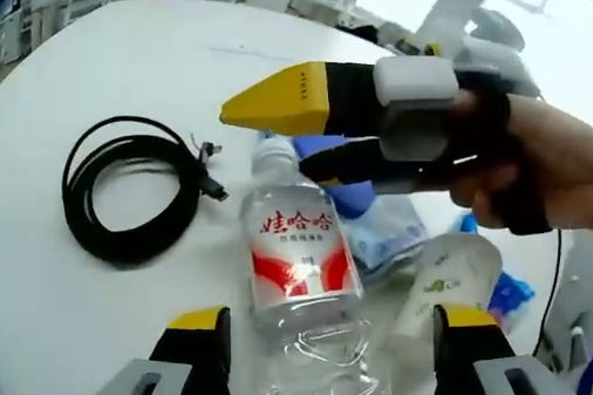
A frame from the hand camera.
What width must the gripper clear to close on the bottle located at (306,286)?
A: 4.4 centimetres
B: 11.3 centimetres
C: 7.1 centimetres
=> A
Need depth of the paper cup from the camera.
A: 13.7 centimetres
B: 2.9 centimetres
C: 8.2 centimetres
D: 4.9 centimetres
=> A
